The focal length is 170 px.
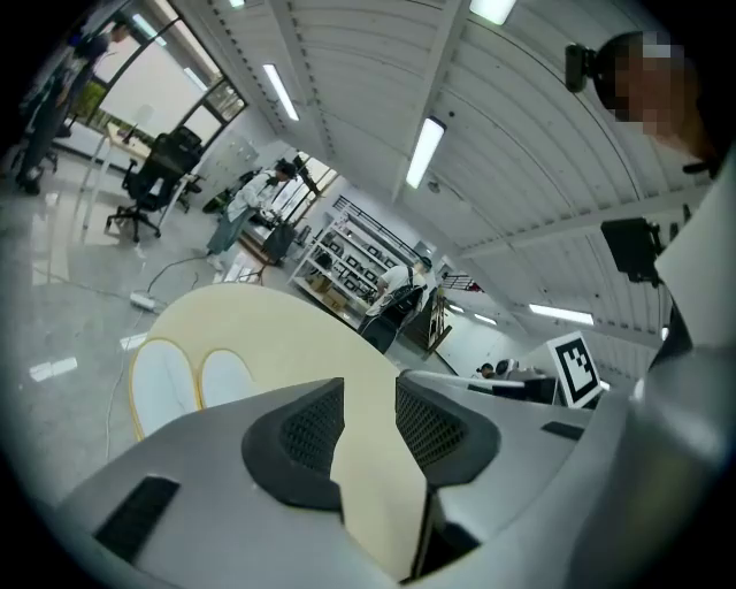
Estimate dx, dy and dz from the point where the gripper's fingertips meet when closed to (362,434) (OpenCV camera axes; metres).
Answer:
(-0.026, 0.303, 0.260)

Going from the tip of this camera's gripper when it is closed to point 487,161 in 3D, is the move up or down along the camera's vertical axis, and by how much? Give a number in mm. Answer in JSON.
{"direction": "up", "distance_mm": 1544}

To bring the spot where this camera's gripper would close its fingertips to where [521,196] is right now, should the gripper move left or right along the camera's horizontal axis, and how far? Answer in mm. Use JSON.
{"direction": "right", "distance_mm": 1751}

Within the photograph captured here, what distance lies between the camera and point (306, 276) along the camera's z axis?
12.209 ft

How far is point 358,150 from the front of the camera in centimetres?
285.1

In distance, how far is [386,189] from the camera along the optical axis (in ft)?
11.975

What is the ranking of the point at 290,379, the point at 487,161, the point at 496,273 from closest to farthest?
the point at 290,379
the point at 487,161
the point at 496,273

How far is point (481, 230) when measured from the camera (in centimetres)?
263.7

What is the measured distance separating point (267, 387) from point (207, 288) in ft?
1.150

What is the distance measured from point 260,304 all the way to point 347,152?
403.8 centimetres

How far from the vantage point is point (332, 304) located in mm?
3247

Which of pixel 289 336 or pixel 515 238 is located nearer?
pixel 289 336

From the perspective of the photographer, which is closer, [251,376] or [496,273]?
[251,376]

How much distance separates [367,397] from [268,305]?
1.610ft

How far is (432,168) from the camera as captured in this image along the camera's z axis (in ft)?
7.141

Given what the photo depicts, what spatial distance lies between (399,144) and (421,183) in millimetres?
791

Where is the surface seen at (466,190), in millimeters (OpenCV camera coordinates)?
(1388, -1498, 2105)

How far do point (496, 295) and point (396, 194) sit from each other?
3422 mm

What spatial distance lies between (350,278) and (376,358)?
8.965ft

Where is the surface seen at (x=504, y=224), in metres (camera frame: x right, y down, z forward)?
(1.980, -1.022, 2.095)

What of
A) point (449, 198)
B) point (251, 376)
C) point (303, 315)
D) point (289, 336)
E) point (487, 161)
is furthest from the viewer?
point (449, 198)

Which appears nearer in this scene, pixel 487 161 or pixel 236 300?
pixel 236 300

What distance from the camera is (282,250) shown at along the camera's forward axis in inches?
82.37

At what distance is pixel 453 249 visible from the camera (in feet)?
12.284

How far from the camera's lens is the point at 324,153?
11.007 ft

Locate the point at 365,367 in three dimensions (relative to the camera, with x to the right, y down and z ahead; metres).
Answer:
(-0.022, 0.323, 0.725)

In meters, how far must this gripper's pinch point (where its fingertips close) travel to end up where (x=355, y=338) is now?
0.866
